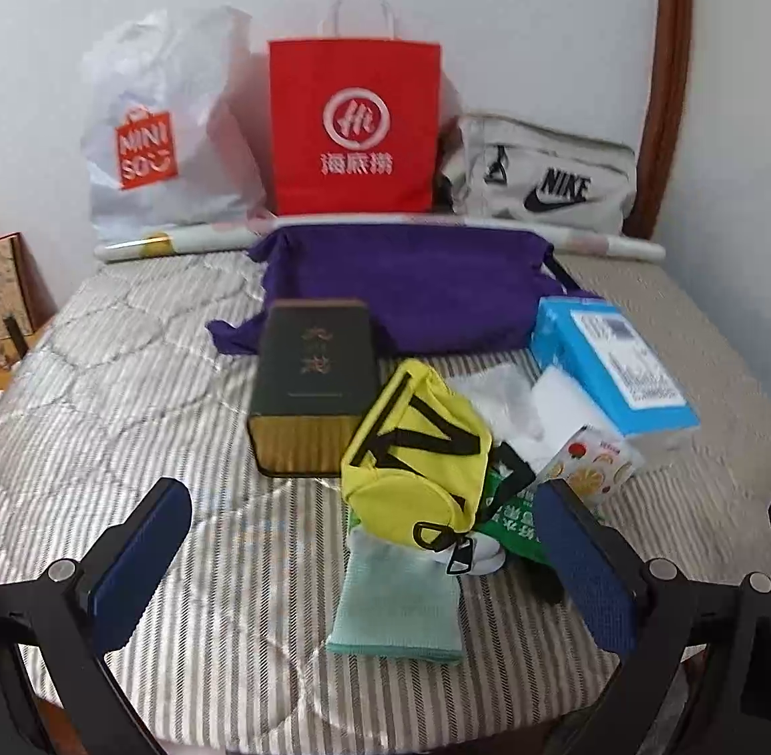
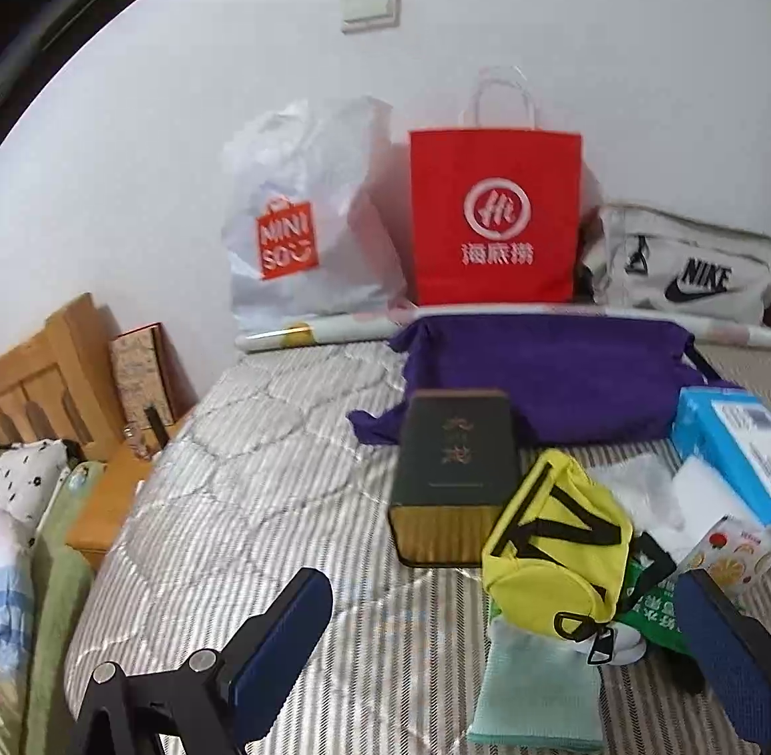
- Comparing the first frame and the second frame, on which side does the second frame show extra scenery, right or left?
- left
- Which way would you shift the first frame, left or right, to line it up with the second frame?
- right
